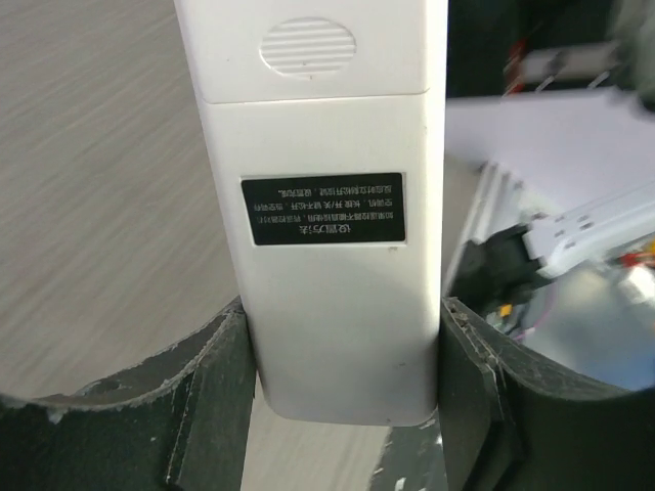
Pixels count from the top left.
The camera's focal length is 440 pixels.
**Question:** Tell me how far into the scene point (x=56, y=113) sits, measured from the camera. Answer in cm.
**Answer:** 53.9 centimetres.

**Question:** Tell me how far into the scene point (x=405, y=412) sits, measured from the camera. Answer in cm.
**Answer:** 12.7 centimetres.

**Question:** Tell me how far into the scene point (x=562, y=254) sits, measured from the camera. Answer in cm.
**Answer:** 48.1 centimetres.

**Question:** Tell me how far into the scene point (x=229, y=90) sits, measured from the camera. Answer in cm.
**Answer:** 9.4 centimetres.

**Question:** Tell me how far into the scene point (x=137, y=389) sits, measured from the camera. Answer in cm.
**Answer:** 7.2 centimetres.

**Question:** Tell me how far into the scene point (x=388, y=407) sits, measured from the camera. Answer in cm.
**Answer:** 12.7 centimetres.

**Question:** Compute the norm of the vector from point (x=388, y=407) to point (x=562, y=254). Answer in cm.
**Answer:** 43.4 centimetres.

